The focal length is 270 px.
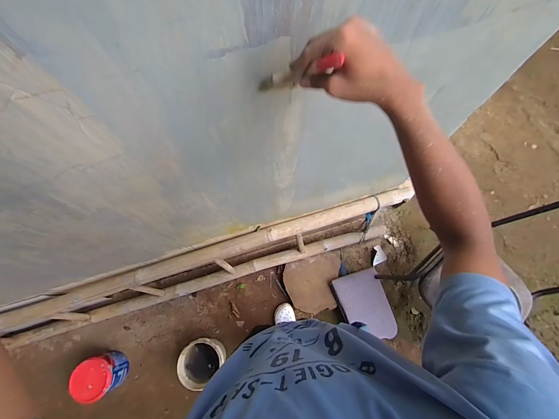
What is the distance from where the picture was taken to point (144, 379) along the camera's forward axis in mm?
1447

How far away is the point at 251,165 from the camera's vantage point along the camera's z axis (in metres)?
0.693

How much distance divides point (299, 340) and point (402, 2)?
1.831ft

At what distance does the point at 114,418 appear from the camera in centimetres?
137.7

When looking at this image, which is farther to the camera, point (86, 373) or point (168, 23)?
point (86, 373)

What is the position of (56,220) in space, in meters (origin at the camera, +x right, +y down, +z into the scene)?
(-0.524, 0.025, 0.636)

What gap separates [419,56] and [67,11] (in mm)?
529

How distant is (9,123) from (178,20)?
276mm

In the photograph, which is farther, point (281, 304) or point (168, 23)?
point (281, 304)

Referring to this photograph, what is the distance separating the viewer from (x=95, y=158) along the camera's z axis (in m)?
0.485

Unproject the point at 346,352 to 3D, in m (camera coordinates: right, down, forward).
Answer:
(0.095, 0.203, 0.385)

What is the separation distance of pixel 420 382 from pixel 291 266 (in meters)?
1.311

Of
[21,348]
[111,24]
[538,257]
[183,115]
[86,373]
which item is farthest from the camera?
[538,257]

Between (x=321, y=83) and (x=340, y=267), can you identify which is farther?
(x=340, y=267)

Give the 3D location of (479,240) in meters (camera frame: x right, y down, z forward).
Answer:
(0.263, 0.040, 0.356)

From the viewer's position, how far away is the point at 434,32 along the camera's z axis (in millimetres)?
459

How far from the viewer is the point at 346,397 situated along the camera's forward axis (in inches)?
10.31

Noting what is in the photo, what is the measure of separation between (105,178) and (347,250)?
1398mm

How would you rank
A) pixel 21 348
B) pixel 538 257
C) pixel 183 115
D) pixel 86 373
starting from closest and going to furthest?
pixel 183 115
pixel 86 373
pixel 21 348
pixel 538 257

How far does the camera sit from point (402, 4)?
39.2cm

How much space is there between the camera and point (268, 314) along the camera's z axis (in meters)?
1.529

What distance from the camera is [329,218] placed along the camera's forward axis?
1245 mm

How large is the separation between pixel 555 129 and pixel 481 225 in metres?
2.394
